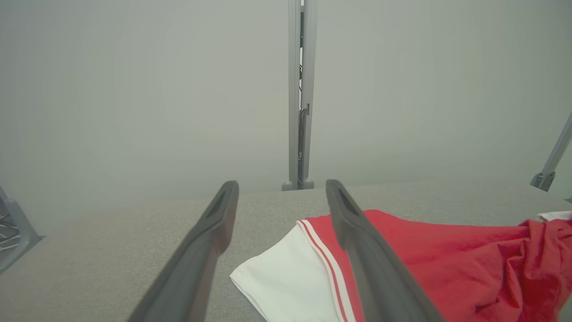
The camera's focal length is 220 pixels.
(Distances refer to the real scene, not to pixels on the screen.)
Straight-line distance, point (237, 104) to point (145, 169): 37.8 cm.
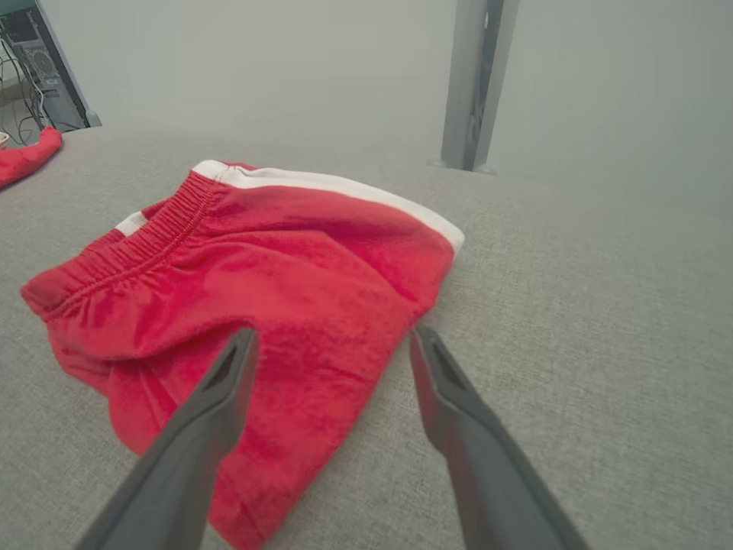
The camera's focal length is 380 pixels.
Straight-line distance, point (555, 479) to point (405, 480): 5.3 cm.
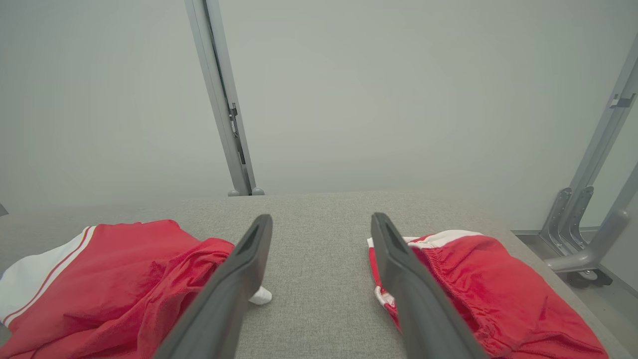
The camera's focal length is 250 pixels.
Straight-line distance, point (431, 81) to point (528, 110): 27.4 cm.
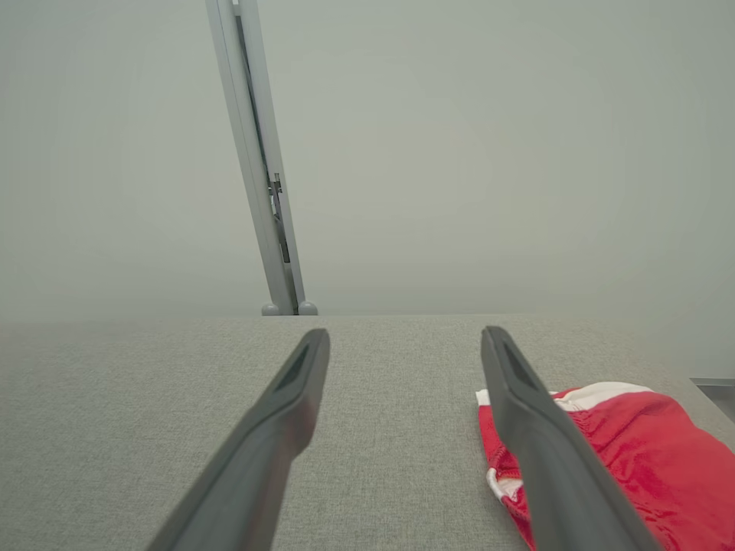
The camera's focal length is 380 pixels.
Straight-line distance, point (383, 92) to point (61, 454): 61.2 cm.
